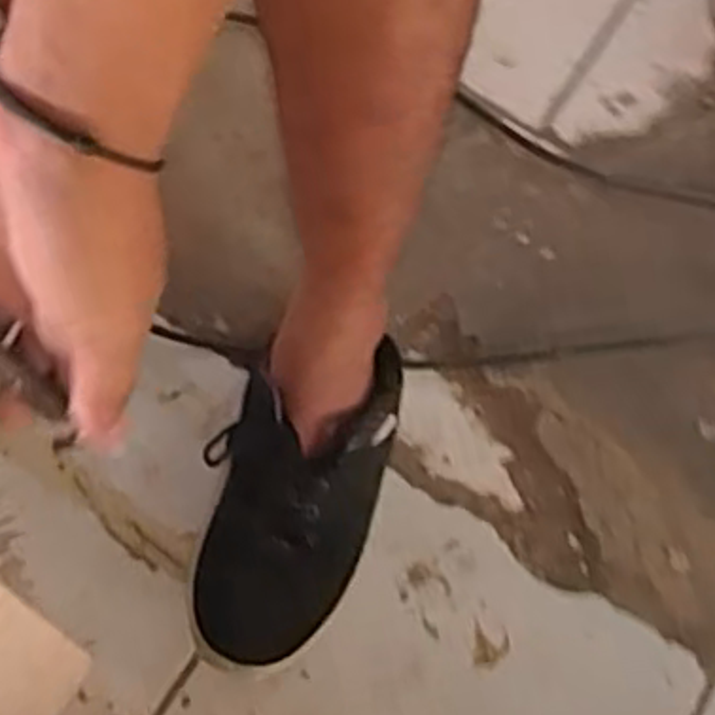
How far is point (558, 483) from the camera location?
0.806m

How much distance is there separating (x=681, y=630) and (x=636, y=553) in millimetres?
60

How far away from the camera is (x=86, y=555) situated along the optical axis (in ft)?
2.437

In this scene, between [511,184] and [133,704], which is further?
[511,184]

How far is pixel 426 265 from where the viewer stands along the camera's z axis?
0.847 metres

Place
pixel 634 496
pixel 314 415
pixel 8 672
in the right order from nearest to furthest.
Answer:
pixel 8 672
pixel 314 415
pixel 634 496

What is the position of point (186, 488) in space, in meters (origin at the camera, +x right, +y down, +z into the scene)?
(-0.121, 0.093, 0.760)

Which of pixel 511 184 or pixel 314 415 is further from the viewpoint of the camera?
pixel 511 184

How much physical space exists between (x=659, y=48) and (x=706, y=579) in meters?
0.444

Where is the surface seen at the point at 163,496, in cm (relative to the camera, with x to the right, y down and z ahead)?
(-13.7, 9.8, 75.7)

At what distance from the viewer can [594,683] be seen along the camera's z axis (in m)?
0.757

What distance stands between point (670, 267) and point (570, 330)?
0.312ft

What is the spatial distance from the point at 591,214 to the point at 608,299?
0.234ft

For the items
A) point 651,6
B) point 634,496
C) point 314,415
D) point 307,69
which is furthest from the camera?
point 651,6

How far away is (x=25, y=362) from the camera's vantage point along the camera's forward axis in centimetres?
39.2

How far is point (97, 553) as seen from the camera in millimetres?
743

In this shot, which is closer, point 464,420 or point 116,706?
point 116,706

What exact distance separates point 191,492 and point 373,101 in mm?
346

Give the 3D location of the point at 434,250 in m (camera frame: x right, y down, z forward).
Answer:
(0.059, -0.083, 0.853)

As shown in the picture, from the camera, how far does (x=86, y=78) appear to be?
0.299 m

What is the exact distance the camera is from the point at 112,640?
724 millimetres

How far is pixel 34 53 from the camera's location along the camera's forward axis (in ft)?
0.992

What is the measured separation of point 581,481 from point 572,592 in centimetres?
8.2
